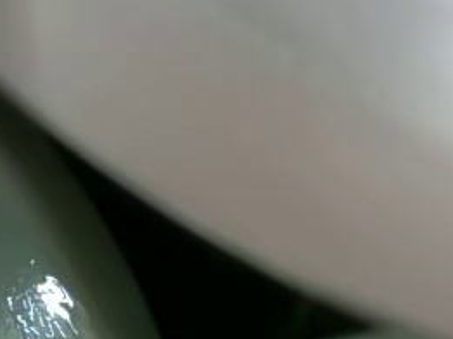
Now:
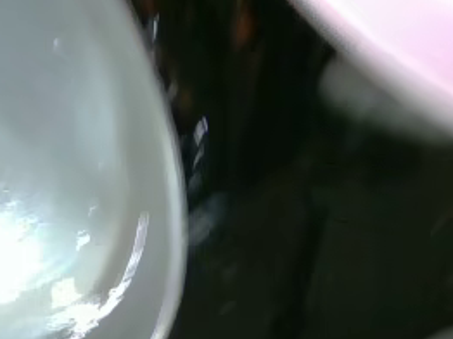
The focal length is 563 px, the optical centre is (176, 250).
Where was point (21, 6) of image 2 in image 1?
out of view
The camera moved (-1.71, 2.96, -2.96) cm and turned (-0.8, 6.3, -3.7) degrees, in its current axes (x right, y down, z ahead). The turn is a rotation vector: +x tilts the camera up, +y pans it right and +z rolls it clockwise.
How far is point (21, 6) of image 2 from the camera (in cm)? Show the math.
In image 1: out of view, so can't triangulate
Depth by eye: about 11.0 cm
